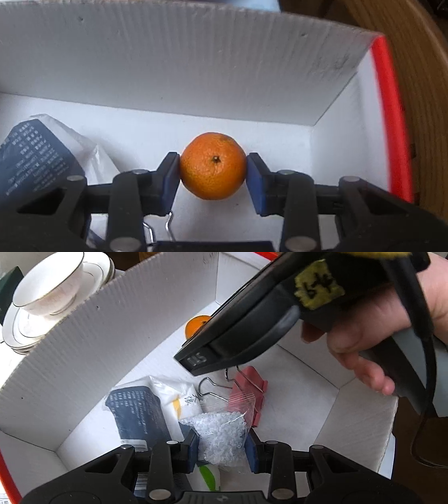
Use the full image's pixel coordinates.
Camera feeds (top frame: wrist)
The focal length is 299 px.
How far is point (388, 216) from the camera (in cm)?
6.1
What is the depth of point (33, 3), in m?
0.126
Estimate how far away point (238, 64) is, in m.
0.157
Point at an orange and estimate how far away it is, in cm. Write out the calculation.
Location: (213, 165)
Endpoints: (212, 132), (212, 200)
Size in the image = 200 - 132 = 68 px
Physical size ~ 3.3 cm
Distance = focal length * physical size / size in the image = 299 * 3.3 / 68 = 14.5 cm
